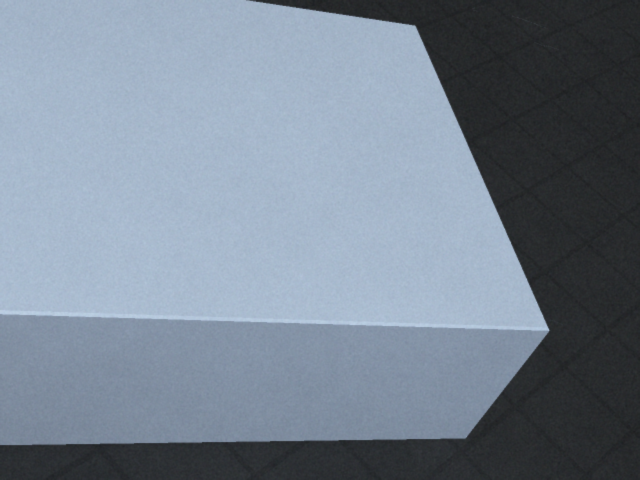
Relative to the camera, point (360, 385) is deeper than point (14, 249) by 0.06 metres.
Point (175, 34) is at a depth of 0.43 metres.
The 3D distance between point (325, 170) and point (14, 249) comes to 0.12 metres.
